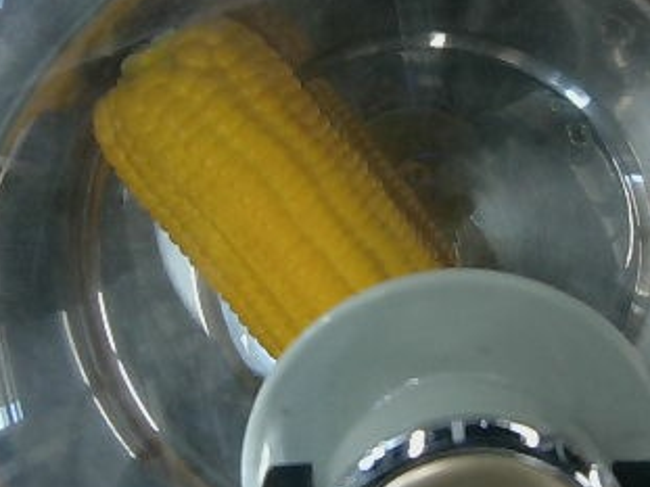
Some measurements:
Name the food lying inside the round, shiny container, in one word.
Corn
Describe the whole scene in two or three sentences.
A yellow ear of corn lies at a slant inside a round, shiny container that shows curved highlights and a reflection of the corn. A pale, rounded, cup-like part with a shiny metallic ring, probably belonging to the gripper, covers the bottom of the view and hides one end of the corn.
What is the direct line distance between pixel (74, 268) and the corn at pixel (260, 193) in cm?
Approx. 5.2 cm.
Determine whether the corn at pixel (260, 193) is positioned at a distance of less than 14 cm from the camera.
No.
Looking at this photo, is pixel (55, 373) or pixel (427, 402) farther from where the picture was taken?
Pixel (55, 373).
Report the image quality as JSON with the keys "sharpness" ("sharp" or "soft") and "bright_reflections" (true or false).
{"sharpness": "soft", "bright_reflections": true}
